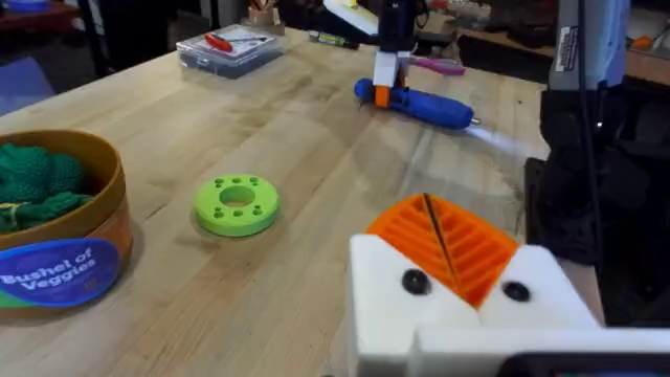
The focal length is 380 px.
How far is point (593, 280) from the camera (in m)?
0.383
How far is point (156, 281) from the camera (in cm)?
33.6
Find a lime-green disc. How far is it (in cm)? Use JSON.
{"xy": [238, 197], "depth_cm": 42.6}
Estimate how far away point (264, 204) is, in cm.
40.2
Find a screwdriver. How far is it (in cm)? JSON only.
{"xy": [443, 111], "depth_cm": 61.3}
